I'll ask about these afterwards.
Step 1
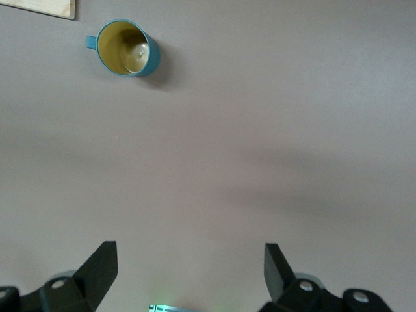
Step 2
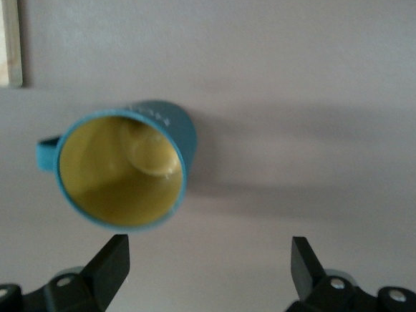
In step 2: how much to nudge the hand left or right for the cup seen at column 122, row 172 left 0.088m
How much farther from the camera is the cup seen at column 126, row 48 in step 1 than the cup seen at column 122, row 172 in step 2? 0.216m
